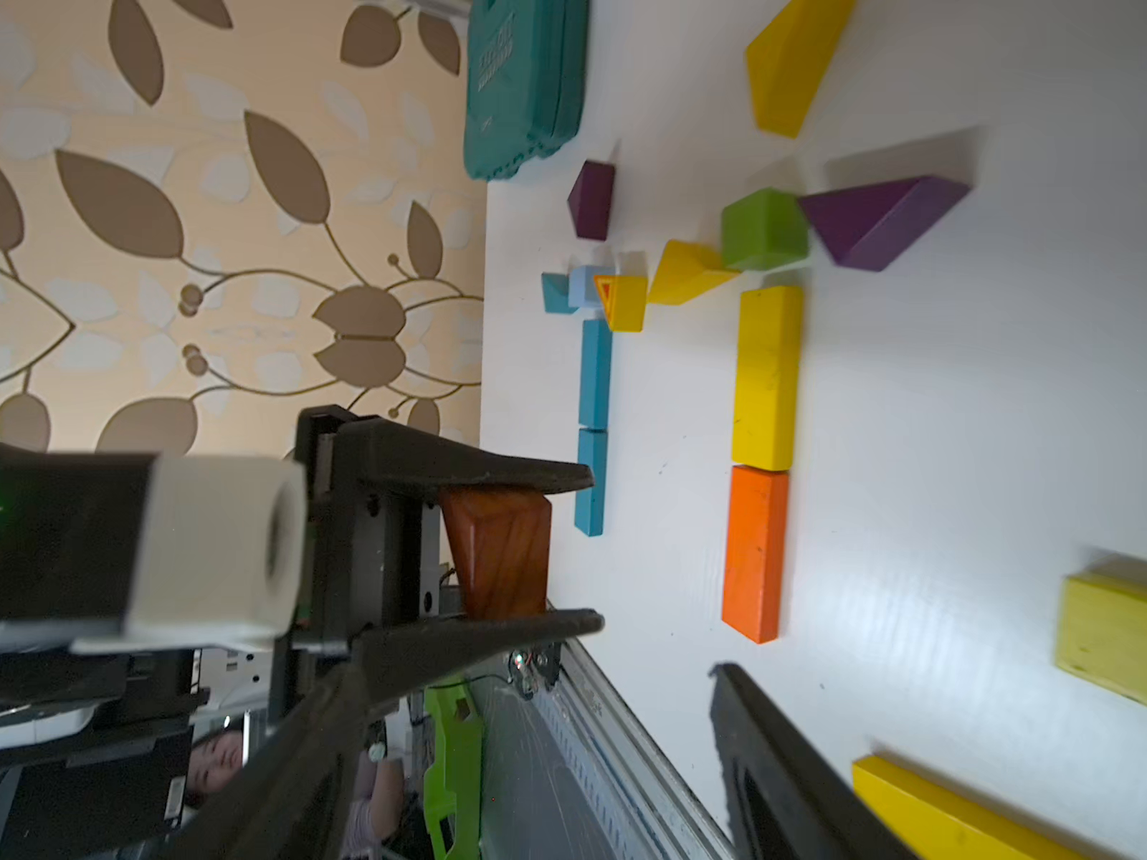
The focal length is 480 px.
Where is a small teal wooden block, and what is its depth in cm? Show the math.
Position in the image: (593, 443)
Opposite edges: (588, 535), (593, 430)
Size in the image = √((593 − 588)² + (535 − 430)²) = 105 px
Actual size ≈ 8.7 cm
Distance from the camera = focal length × actual size / size in the image = 480 × 8.7 / 105 = 39.8 cm
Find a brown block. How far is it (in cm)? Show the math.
Position in the image: (497, 521)
Opposite edges: (453, 553), (548, 553)
Size in the image = 548 − 453 = 95 px
Actual size ≈ 3.4 cm
Distance from the camera = focal length × actual size / size in the image = 480 × 3.4 / 95 = 17.2 cm
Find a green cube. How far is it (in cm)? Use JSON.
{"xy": [765, 240], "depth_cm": 23.6}
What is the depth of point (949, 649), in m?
0.194
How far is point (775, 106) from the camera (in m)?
0.243
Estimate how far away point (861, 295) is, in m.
0.220
